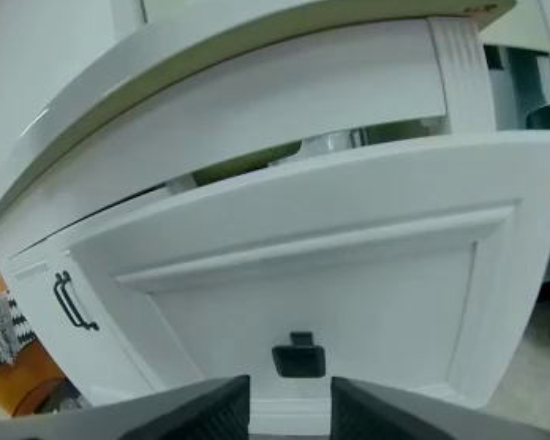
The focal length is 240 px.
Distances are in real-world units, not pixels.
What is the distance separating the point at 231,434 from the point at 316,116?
0.233m

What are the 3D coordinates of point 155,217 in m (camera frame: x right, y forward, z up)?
(-0.059, 0.113, 0.002)

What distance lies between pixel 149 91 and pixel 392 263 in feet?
0.874

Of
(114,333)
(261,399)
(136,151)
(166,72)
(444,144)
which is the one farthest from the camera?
(114,333)

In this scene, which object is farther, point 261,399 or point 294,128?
point 294,128

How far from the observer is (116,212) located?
0.926 feet

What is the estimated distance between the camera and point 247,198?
102mm

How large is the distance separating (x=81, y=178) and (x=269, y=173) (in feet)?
1.040

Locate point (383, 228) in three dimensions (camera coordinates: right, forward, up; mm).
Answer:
(46, 95, -3)

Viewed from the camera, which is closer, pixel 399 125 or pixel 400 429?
pixel 400 429

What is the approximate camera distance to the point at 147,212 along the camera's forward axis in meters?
0.114

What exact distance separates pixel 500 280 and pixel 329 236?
0.099m

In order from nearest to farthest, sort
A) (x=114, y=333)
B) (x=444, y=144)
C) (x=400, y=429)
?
(x=400, y=429)
(x=444, y=144)
(x=114, y=333)

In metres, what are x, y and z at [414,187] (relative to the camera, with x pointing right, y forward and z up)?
(0.056, 0.088, 0.014)

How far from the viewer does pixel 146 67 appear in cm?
18.8

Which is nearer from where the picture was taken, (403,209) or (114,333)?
(403,209)

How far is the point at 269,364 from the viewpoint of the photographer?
0.143 meters

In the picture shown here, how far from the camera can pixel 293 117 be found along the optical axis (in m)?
0.214

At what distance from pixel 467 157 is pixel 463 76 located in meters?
0.166

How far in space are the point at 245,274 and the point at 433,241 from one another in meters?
0.092

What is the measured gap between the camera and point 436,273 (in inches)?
4.16

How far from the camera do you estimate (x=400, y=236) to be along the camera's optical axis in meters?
0.095

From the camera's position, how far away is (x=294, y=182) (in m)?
0.096
